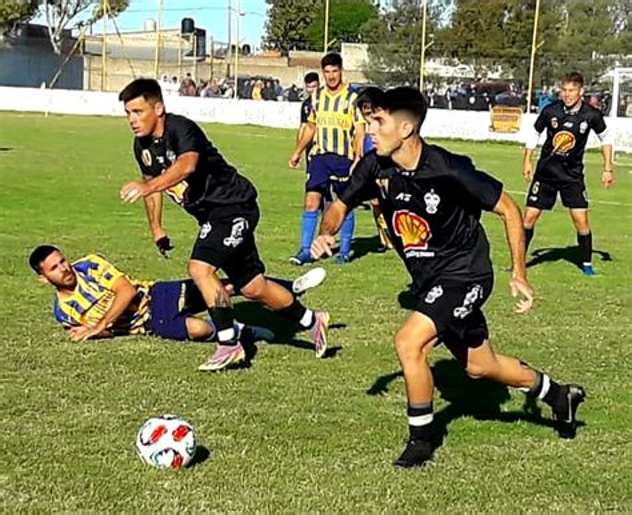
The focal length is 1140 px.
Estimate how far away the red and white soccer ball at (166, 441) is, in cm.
541.0
